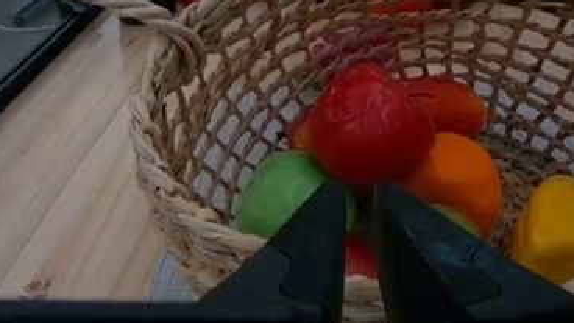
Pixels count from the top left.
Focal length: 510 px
**Question:** I'd like the distance from the camera to point [364, 306].
**Answer:** 5.9 in

**Question:** Depth estimate for point [512, 236], please.
**Answer:** 12.9 in

**Question:** Give me the range from the camera to point [81, 205].
**Answer:** 17.3 in

**Question:** What's the range from the camera to point [398, 120]?
**Answer:** 11.4 in

**Question:** From where this photo was taken, how far away is point [31, 216]?
**Answer:** 17.1 in

**Question:** I need to know if point [315, 11] is closer than 9.9 in to the camera. Yes or no?
**Answer:** no

**Question:** camera to point [67, 83] distance pls
**Answer:** 23.3 in

**Question:** Straight-line distance, point [398, 120] to point [31, 216]?
**Answer:** 12.5 in

